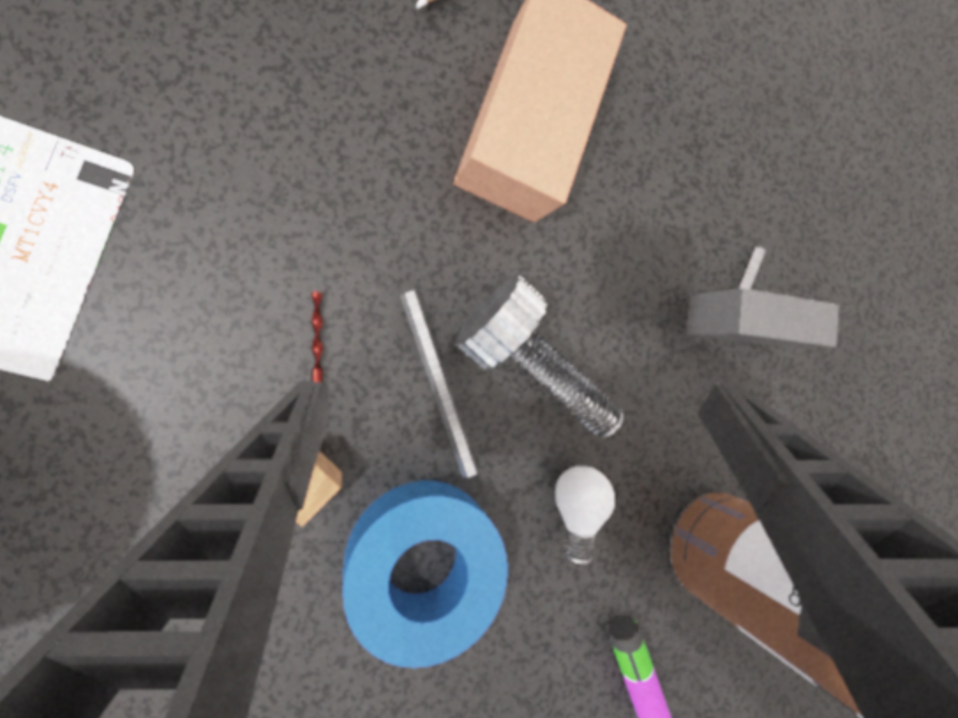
- Distance the end effector must still advance to draw even with the card, in inches? A rough figure will do. Number only.
= 3
- Relative to my fingertips, how far to the side is the drill bit at column 316, row 341, in inches? A rough figure will do.
= 3 left
- I need to line up with the block at column 763, row 318. How far sideways, in inches? A rough figure will do.
= 5 right
- If we only count the gripper's forward direction, how far is the block at column 540, row 101 from the fingertips, in inches? A rough figure will do. Number only.
= 5
- I'm aiming for the surface at column 23, row 52: left or right from here?
= left
- How far does the surface at column 254, row 325 sit from the gripper fingertips, in inches? A rough figure will do. Number only.
= 5
